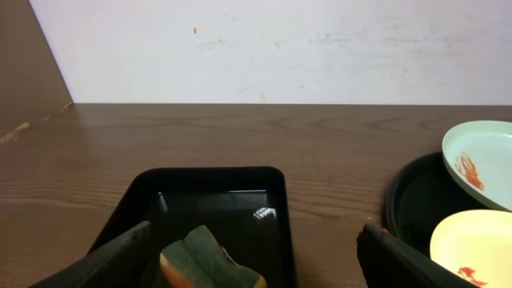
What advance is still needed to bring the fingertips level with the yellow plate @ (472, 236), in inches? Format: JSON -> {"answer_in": 5.1}
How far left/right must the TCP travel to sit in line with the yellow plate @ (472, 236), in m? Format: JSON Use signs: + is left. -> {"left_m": -0.224}
